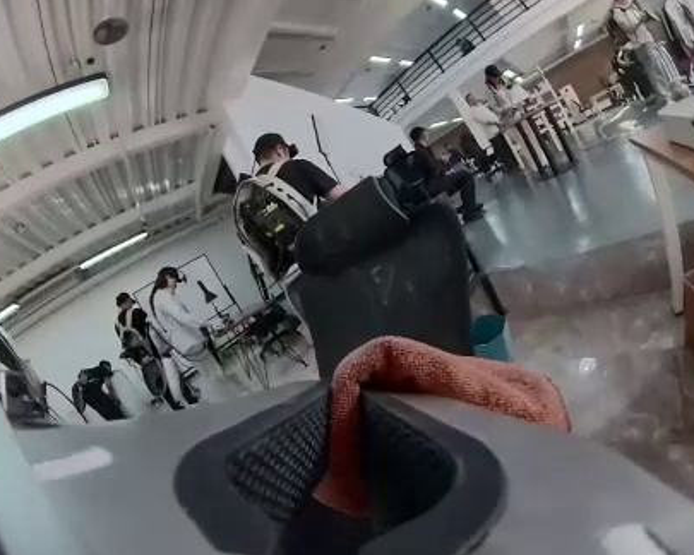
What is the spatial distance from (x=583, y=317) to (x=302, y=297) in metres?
1.276

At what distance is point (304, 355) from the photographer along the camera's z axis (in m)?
2.930

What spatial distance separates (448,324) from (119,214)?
5347mm

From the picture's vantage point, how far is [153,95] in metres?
1.963

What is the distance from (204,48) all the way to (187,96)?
657 millimetres

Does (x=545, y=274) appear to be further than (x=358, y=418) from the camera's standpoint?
Yes

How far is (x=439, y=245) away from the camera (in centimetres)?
48.0

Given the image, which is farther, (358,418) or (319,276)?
(319,276)

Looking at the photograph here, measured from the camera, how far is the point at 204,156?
328.1 cm

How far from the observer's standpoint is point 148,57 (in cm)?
153.1

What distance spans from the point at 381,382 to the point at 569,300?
147.0cm

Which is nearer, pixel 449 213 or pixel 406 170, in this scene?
pixel 449 213

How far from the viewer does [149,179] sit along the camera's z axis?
10.810ft

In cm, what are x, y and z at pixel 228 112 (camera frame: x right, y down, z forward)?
(-131.8, -179.9, 239.9)

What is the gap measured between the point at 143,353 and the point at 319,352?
3.571m

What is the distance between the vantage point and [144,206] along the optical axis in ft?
12.373

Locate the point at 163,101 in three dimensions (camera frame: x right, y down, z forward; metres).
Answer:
(-2.034, -1.887, 2.145)

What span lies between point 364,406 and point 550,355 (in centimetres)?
124.3

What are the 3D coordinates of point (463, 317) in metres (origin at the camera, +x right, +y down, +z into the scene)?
(0.223, 0.079, 0.469)

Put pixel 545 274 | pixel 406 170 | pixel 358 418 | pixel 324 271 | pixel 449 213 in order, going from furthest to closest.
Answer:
1. pixel 406 170
2. pixel 545 274
3. pixel 324 271
4. pixel 449 213
5. pixel 358 418

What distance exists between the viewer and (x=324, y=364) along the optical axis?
653mm

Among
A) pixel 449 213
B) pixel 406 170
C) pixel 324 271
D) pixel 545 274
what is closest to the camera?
pixel 449 213

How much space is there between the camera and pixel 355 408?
0.108 m
